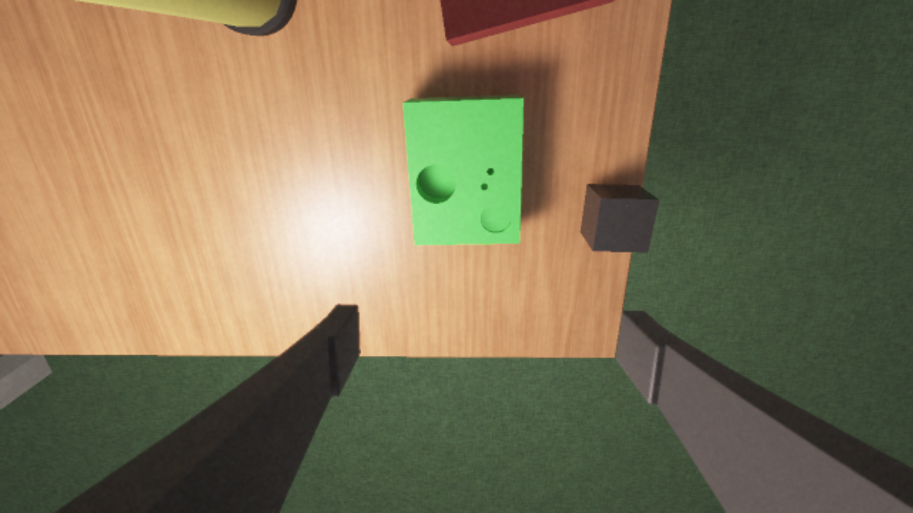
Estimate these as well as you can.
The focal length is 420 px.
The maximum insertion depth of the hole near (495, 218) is 0.4 centimetres.
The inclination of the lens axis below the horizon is 66°.
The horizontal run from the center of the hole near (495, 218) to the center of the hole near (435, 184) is 7.2 centimetres.
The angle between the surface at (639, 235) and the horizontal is 0°.
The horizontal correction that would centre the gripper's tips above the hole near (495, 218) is 6.8 centimetres.
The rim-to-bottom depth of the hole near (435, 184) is 2.1 centimetres.
